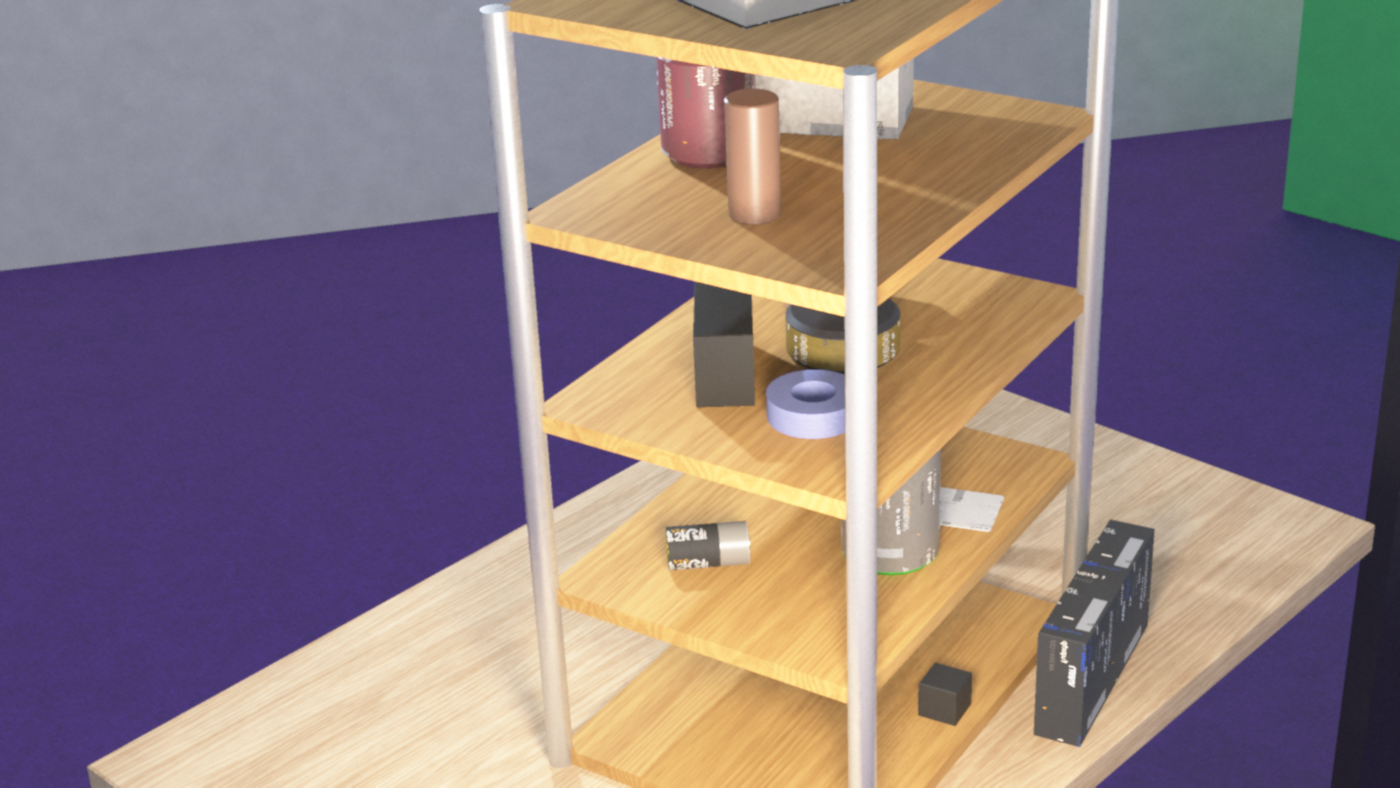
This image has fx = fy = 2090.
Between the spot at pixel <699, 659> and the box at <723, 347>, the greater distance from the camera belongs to the spot at pixel <699, 659>.
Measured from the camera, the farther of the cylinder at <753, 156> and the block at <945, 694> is the block.
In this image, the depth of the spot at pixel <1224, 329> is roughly 4.25 meters.
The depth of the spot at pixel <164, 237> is 4.79 meters.
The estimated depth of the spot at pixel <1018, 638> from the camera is 1.74 meters.
